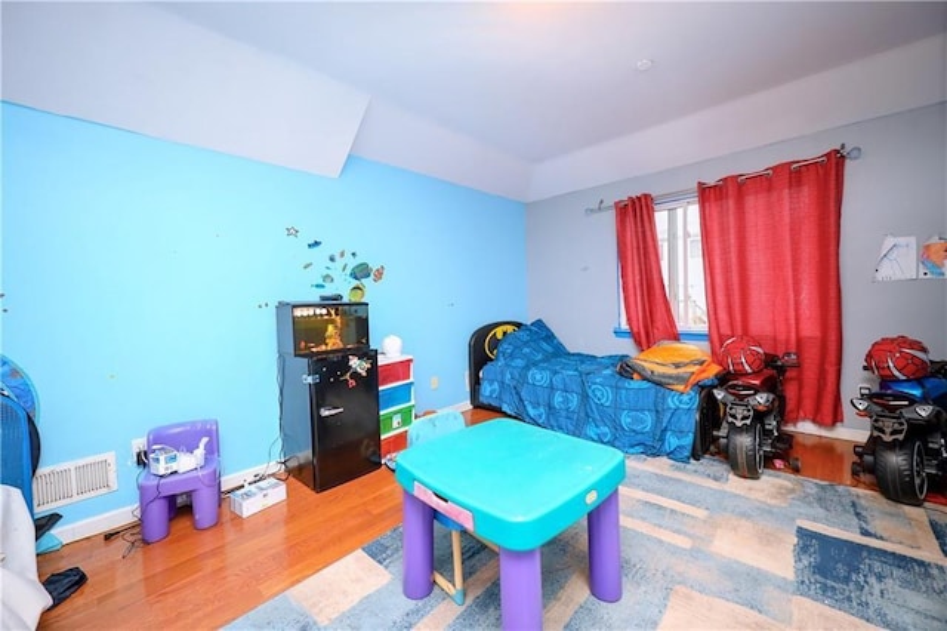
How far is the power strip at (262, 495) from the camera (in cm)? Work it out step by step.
Edges: (230, 509), (286, 484)
Real size ≈ 35.8 cm
Size in pixels = √((286 − 230)² + (509 − 484)²) = 61 px
Focal length ≈ 370 px
Depth = focal length × real size / size in pixels = 370 × 35.8 / 61 = 217.1 cm
